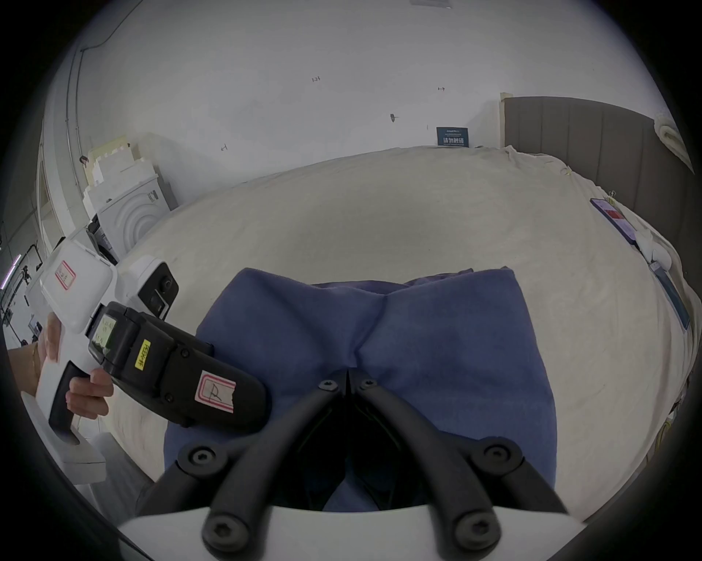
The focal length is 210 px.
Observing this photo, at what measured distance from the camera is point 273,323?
0.123 meters

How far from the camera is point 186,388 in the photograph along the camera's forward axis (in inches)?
2.81

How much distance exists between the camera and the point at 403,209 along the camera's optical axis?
0.289 meters

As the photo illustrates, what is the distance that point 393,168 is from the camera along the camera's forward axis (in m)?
0.498

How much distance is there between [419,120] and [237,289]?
114.1 centimetres

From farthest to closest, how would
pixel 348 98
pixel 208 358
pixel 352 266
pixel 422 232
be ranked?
pixel 348 98, pixel 422 232, pixel 352 266, pixel 208 358

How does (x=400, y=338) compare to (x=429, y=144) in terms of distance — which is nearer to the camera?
(x=400, y=338)

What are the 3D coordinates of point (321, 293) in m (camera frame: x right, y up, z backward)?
(-0.019, -0.008, -0.132)

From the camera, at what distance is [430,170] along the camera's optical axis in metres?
0.444

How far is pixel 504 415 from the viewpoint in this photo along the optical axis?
0.081 metres

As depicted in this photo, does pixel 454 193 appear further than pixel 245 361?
Yes

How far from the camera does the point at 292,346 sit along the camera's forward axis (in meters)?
0.119

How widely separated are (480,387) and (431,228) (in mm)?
195

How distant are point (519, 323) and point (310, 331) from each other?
132 mm

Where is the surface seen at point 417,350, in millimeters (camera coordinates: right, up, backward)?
(38, -40, -112)

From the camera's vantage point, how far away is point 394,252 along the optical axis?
0.715 feet

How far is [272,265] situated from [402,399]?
8.44 inches

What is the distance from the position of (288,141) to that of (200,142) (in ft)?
2.105

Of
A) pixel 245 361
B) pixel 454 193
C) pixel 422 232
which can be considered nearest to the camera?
pixel 245 361

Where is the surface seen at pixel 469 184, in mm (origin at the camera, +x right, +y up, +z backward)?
(231, 189, -336)

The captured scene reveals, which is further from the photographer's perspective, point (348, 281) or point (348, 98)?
point (348, 98)

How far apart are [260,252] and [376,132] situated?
0.974m

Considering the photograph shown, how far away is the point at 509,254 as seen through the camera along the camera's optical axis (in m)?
0.183
